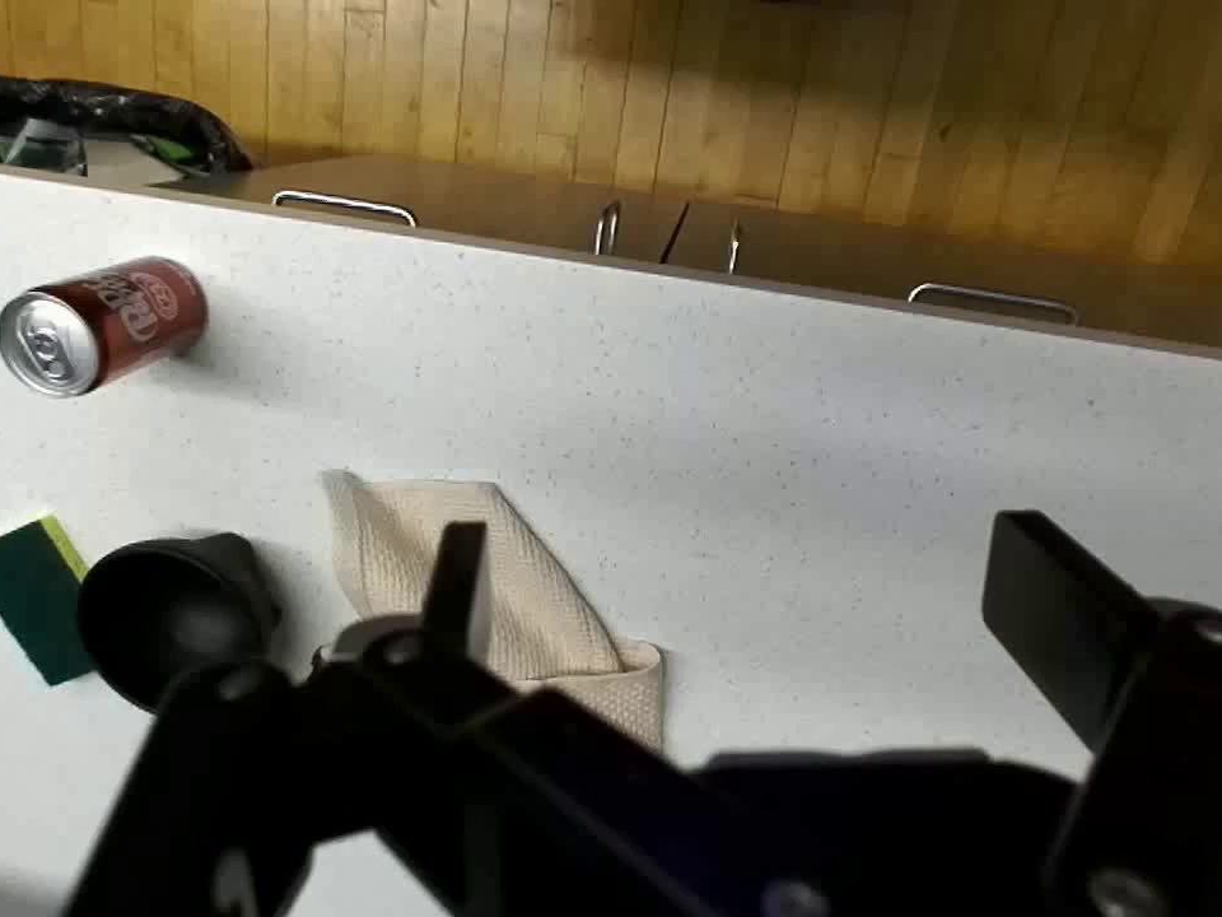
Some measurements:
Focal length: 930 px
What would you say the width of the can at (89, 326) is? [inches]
2.1 in
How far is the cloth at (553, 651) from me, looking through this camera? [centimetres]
58.2 cm
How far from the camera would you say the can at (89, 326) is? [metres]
0.457 m
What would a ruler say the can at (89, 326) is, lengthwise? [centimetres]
11.1 cm
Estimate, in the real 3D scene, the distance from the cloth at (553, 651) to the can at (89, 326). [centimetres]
31.7 cm
